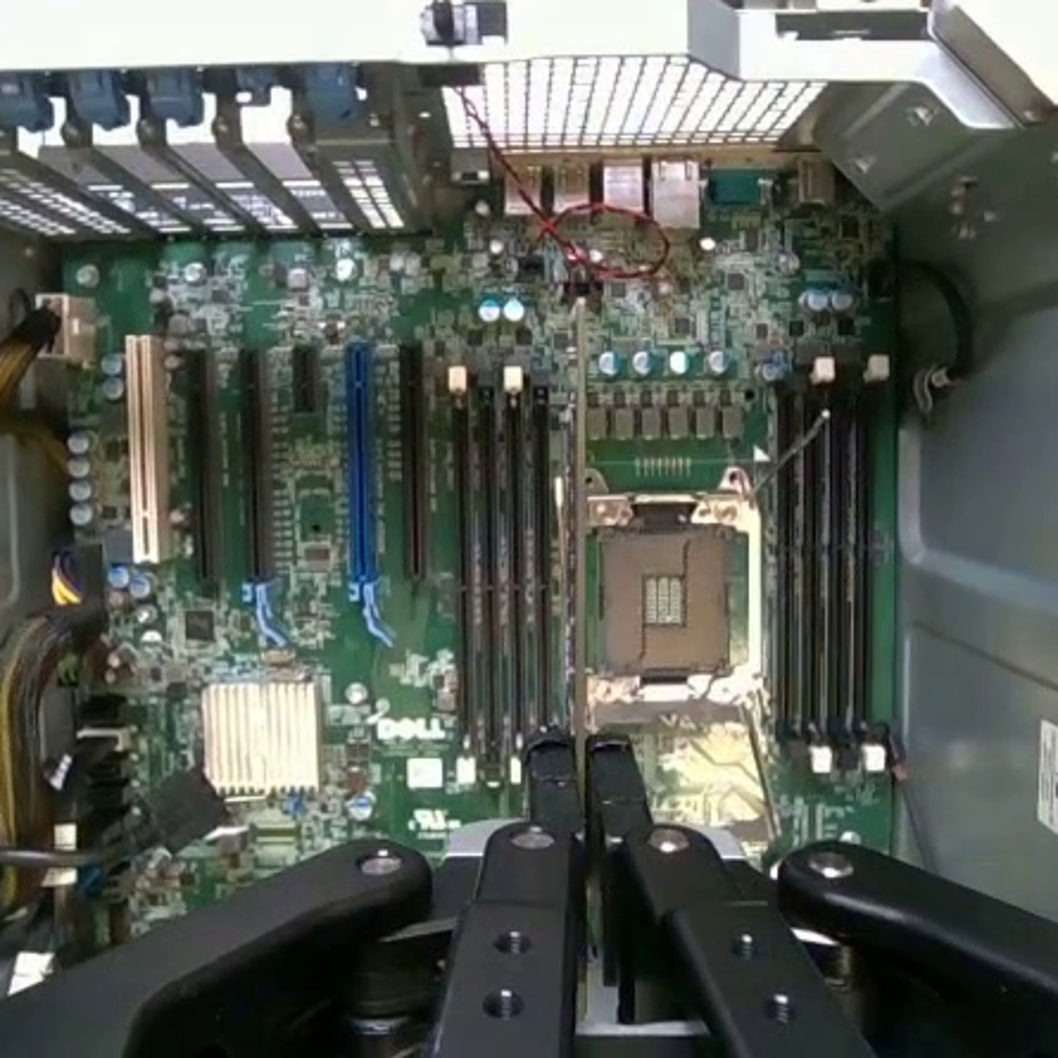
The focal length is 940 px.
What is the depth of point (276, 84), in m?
0.244
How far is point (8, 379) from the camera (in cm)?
29.6
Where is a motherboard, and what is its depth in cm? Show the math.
Position in the image: (441, 498)
Edge pixels: (104, 590), (893, 498)
Span in pixels = √((893 - 104)² + (590 - 498)²) = 794 px
True span ≈ 30.8 cm
Distance = focal length × true span / span in pixels = 940 × 30.8 / 794 = 36.5 cm
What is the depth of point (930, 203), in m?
0.318
